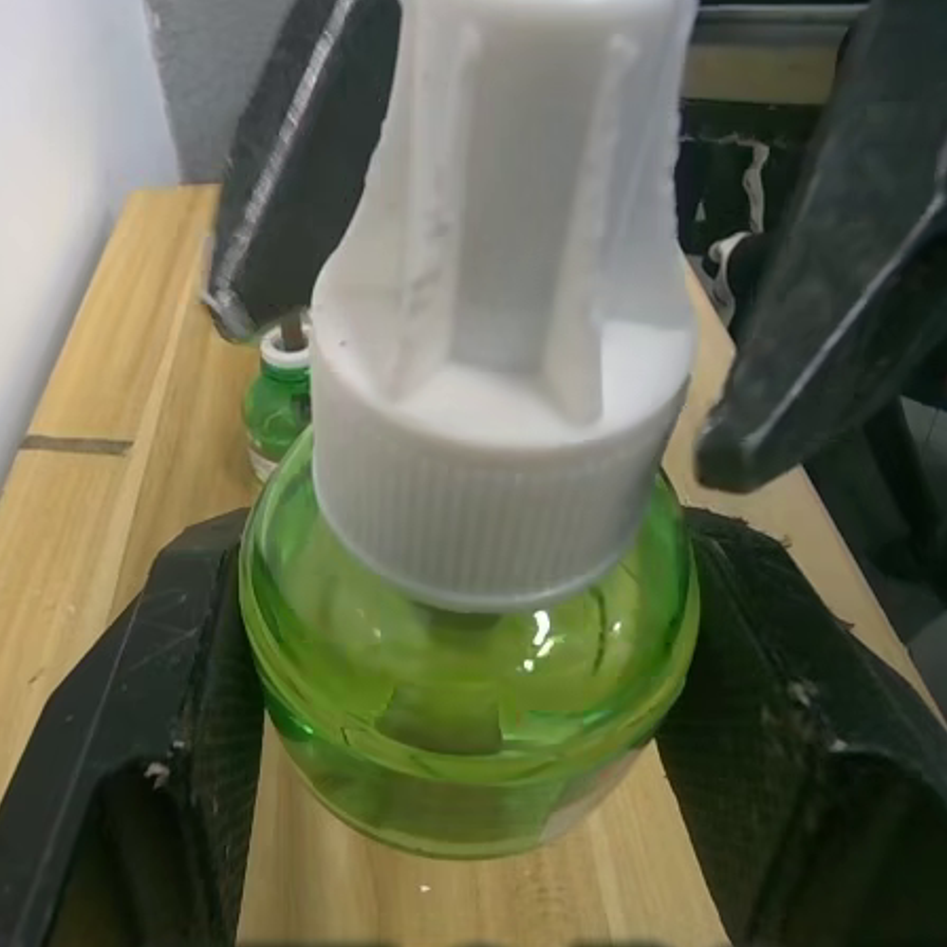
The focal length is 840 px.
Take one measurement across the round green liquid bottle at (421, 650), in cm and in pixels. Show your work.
Physical size ≈ 3.7 cm
Edges: (248, 628), (682, 685)
Size in pixels = √((682 - 248)² + (685 - 628)²) = 438 px
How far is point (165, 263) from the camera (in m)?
0.436
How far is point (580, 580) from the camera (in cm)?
6.0
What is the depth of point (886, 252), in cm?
5.8
